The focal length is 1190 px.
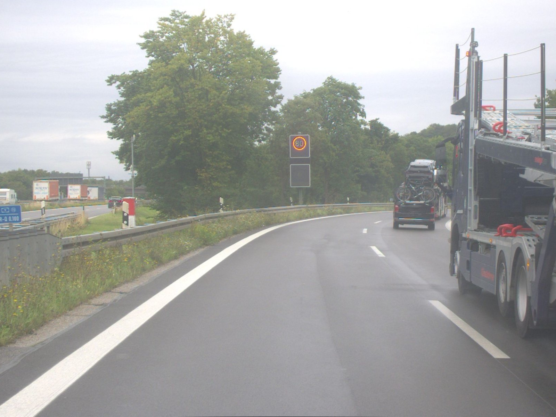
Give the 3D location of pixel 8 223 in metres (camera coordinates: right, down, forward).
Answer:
(-5.23, 0.28, 23.10)

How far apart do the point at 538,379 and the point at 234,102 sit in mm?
39928

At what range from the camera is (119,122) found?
59.7 metres

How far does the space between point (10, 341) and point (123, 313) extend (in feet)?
11.2

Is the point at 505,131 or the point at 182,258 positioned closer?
the point at 505,131

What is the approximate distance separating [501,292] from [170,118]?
124 ft

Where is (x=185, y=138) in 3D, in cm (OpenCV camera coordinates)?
(-393, -297, 5055)

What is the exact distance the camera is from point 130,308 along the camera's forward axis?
15.4 m

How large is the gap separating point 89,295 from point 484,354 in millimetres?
6042

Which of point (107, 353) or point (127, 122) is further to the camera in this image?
point (127, 122)

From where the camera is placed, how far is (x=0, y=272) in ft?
46.5

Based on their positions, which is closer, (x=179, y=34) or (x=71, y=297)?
(x=71, y=297)

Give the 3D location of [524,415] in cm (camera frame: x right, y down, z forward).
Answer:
(174, 145, 843)

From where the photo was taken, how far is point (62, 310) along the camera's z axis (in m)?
13.9

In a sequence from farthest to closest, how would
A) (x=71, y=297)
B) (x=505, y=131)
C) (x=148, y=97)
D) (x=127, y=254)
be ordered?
(x=148, y=97) > (x=127, y=254) > (x=505, y=131) > (x=71, y=297)

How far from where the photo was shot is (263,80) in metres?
55.2

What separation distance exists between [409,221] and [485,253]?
36.3 metres

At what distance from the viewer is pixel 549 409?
8.63 meters

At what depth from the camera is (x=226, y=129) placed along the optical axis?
165 feet

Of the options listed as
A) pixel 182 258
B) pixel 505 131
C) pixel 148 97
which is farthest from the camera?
pixel 148 97

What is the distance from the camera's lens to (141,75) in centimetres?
5249

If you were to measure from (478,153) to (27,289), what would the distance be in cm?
678

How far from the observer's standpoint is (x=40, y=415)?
812 centimetres
